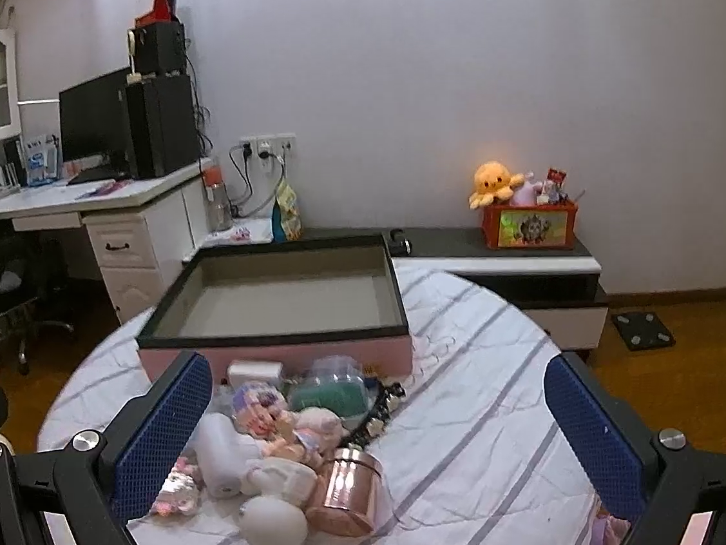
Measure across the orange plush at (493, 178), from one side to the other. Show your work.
Physical size ≈ 14.2 cm
Edges: (488, 161), (499, 200)
Size in pixels = √((499 − 488)² + (200 − 161)²) = 41 px
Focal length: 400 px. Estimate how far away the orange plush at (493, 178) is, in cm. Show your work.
Depth = focal length × physical size / size in pixels = 400 × 14.2 / 41 = 138.5 cm
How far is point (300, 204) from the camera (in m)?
1.605
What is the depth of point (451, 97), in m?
1.387
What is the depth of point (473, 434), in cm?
29.6
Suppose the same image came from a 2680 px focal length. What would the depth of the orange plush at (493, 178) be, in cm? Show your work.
Depth = focal length × physical size / size in pixels = 2680 × 14.2 / 41 = 928.2 cm
